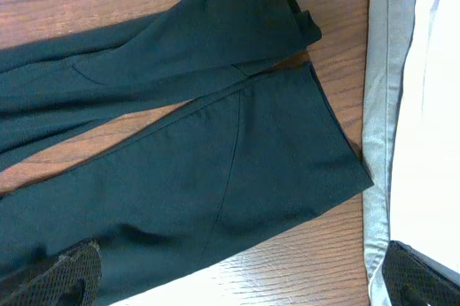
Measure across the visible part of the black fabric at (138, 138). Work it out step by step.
Physical size: about 23.4 cm
Endpoints: (109, 27), (175, 278)
Size in the image = sqrt((175 - 109)^2 + (278 - 27)^2) = 260 px
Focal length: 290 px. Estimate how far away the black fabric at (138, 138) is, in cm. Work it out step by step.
Depth = focal length * physical size / size in the image = 290 * 23.4 / 260 = 26.1 cm
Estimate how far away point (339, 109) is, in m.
0.247
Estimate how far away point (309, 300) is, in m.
0.253
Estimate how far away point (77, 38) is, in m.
0.258
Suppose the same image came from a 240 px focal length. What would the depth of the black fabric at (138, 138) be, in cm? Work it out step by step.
Depth = focal length * physical size / size in the image = 240 * 23.4 / 260 = 21.6 cm
